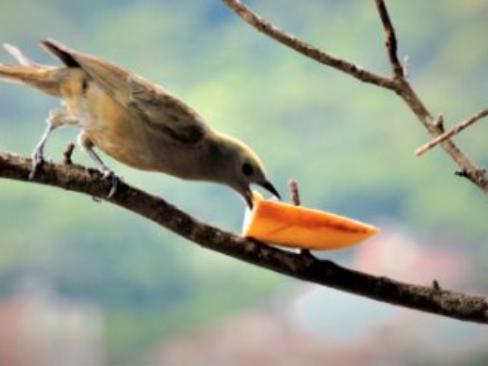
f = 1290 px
> Is the small brown bird at (130, 120) or is the papaya slice at (302, 226) the farther one from the camera? Use a full sentence.
Comparing the small brown bird at (130, 120) with the papaya slice at (302, 226), the object at greater depth is the small brown bird.
